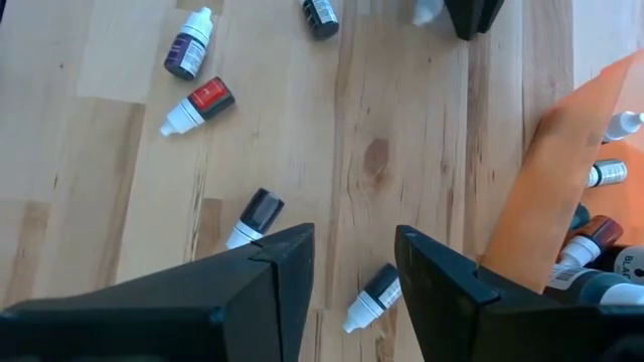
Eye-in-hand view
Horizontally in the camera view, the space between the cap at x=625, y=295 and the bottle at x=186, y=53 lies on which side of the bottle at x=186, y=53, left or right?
Right

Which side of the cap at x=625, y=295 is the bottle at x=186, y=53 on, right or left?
Left

